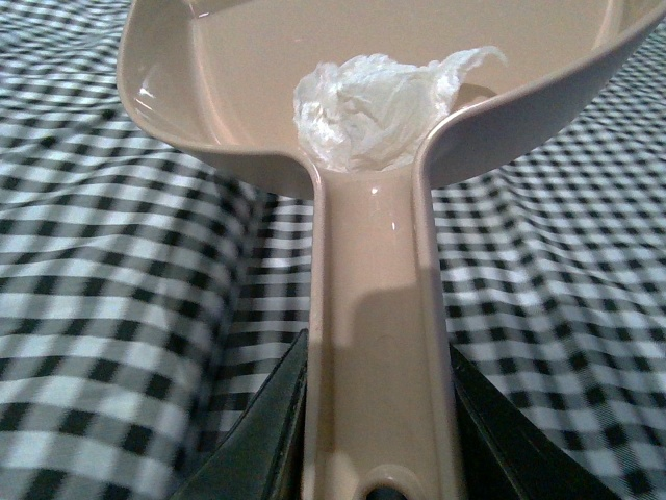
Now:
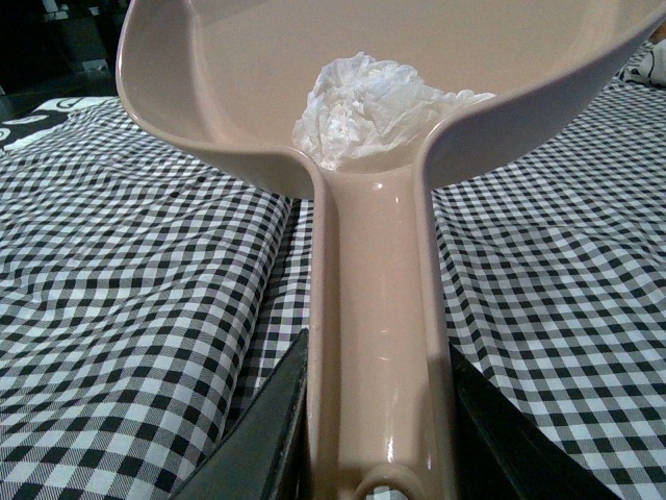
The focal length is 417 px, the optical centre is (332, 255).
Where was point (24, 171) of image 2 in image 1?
out of view
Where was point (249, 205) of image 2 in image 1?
[193, 178]
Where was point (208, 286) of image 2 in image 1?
[61, 427]
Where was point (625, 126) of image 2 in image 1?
out of view
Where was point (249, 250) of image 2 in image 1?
[184, 290]
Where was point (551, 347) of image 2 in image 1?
out of view
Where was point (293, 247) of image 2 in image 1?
[273, 252]
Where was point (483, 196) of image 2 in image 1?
[571, 181]
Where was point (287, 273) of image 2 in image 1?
[261, 311]
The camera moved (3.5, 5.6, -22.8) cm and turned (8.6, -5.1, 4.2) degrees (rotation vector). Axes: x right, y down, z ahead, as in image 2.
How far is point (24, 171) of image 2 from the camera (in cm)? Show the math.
Match in image 1: out of view, so can't triangulate
Estimated depth ≈ 60.0 cm
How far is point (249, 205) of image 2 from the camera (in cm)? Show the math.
Match in image 1: (193, 178)
Lens distortion: small
With the camera's turn undone = (193, 178) rotated by (-8.6, 5.1, -4.2) degrees = (232, 251)
Disparity in y = 251 - 205 = 46 px
Pixels from centre = 251 - 255 = -4 px
Depth = (focal length · move down - pixels from centre · move ahead) / disparity = (417 · 5.6 - (-4) · (-22.8)) / 46 = (2335.2 - 91.2) / 46 = 2244 / 46 = 48.8 cm
